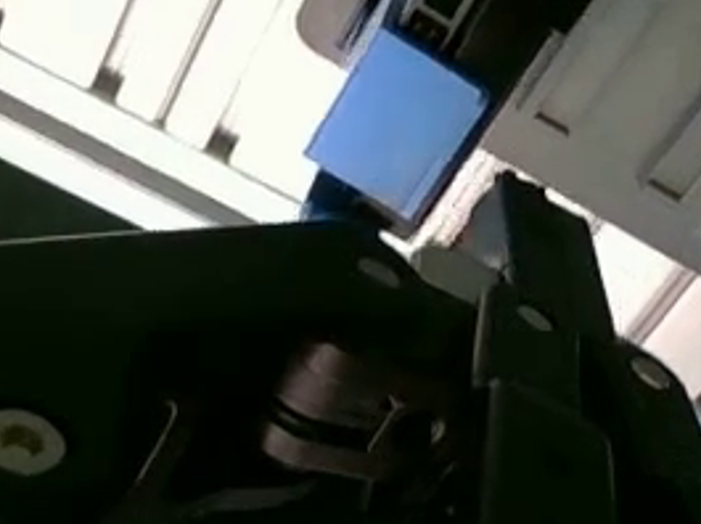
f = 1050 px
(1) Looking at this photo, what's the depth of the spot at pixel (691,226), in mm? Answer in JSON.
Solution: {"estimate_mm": 335}
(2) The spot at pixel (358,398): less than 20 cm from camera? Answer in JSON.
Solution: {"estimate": true}
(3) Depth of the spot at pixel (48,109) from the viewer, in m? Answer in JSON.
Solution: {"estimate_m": 0.354}
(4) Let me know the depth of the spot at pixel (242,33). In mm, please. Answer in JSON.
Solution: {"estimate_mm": 333}
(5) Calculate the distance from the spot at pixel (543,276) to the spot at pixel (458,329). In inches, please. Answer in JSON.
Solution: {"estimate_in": 0.9}
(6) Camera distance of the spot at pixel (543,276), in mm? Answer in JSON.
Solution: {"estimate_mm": 142}
